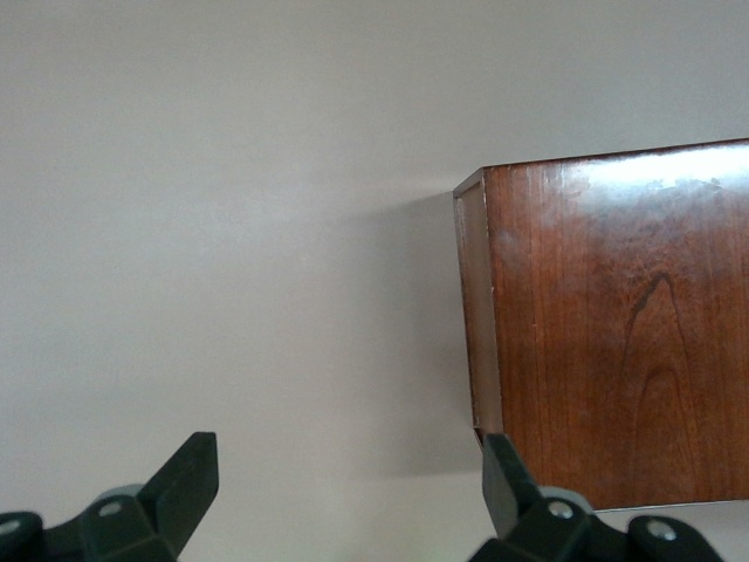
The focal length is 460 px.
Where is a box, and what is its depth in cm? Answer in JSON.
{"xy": [609, 328], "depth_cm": 42.3}
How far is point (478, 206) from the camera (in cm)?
45.3
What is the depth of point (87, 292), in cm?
65.4
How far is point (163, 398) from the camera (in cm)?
66.6
